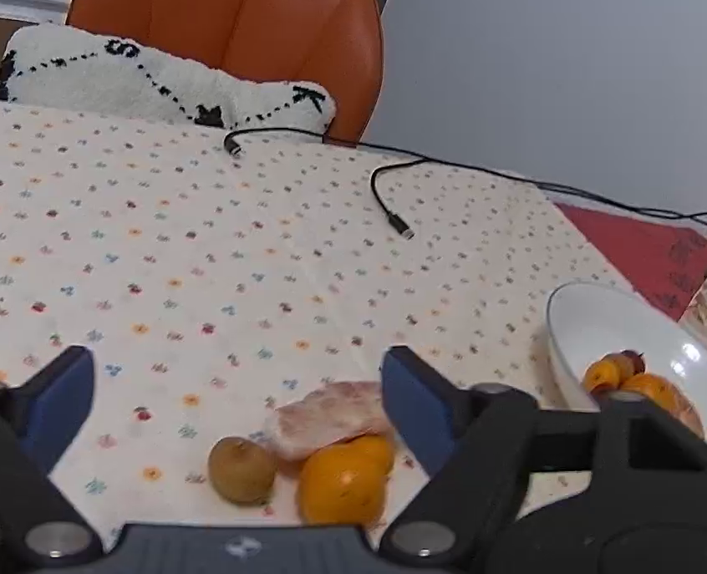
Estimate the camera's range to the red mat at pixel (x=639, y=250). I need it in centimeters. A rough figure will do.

73 cm

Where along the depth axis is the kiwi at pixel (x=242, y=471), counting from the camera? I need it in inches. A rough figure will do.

9 in

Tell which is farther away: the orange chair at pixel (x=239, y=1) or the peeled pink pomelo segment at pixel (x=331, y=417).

The orange chair

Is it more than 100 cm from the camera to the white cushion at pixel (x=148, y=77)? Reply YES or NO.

NO

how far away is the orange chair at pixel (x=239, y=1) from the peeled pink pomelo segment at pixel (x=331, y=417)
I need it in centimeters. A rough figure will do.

80 cm

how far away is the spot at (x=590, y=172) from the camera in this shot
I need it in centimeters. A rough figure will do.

120 cm

